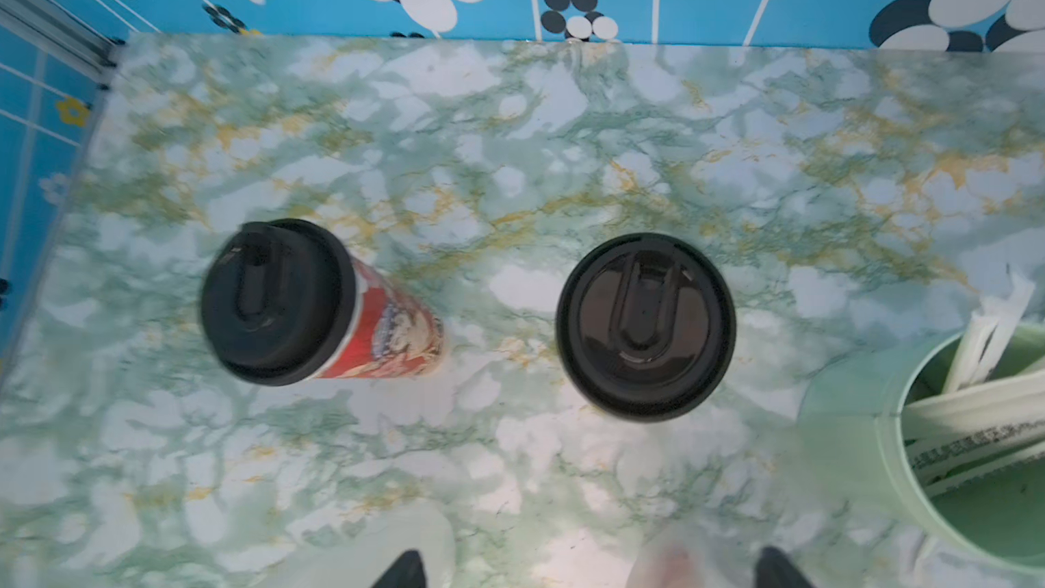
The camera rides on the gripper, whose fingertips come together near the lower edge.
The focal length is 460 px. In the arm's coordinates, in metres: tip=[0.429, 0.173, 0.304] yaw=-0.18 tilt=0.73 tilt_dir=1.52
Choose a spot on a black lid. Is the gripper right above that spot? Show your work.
Black lid: at (644, 312)
Going straight down, the gripper lands at: (618, 477)
Error right in the image ≈ 0.018 m
Error up in the image ≈ 0.080 m
Image right, in the arm's axes = (cos(yaw), sin(yaw)) = (cos(-0.18), sin(-0.18)) = (0.984, -0.179)
Image up, in the arm's axes = (-sin(yaw), cos(yaw)) = (0.179, 0.984)
Move = error right * image right + error up * image up = 0.018 * (0.984, -0.179) + 0.080 * (0.179, 0.984) = (0.032, 0.075) m
Goal = tip + move = (0.429, 0.173) + (0.032, 0.075) = (0.461, 0.248) m
Length of the move = sqrt(0.032^2 + 0.075^2) = 0.082 m
Lined up (within 0.02 m)? 0.082 >= 0.02, so no
